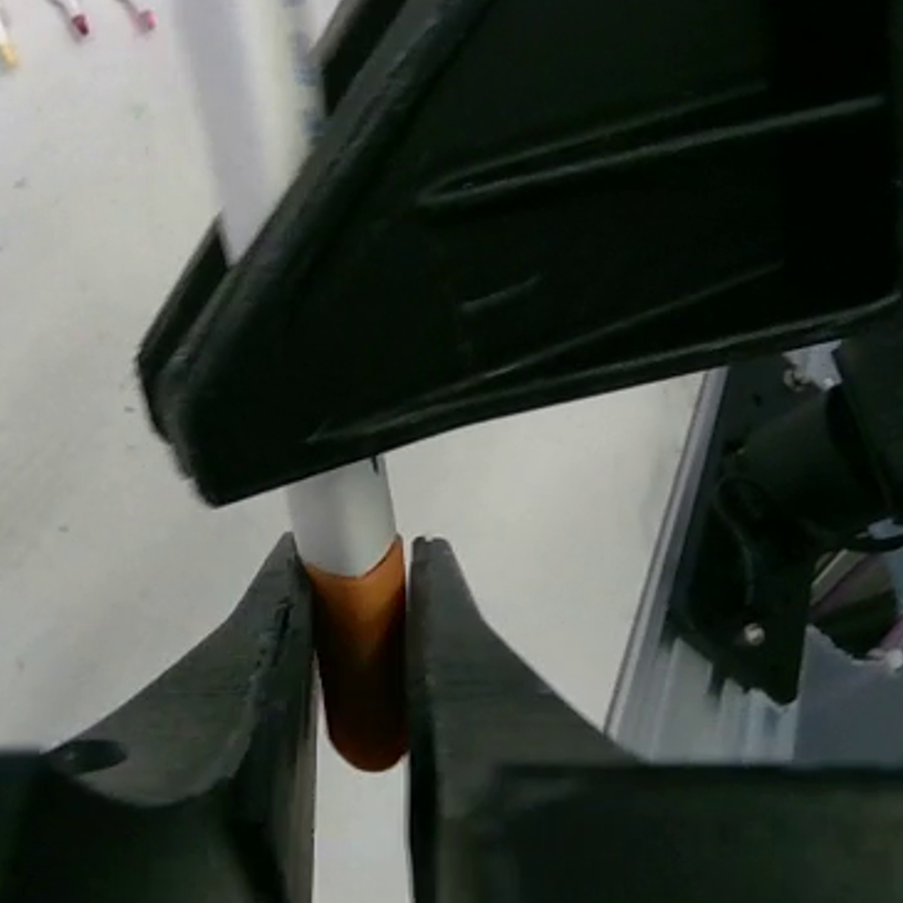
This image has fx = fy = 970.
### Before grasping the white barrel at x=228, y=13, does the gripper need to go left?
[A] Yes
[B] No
[A] Yes

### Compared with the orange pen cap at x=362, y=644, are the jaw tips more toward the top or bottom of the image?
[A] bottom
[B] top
[B] top

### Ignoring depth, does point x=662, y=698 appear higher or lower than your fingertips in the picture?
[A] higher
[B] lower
[B] lower

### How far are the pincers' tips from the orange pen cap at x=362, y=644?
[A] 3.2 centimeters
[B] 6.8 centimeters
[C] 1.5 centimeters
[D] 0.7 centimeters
[A] 3.2 centimeters

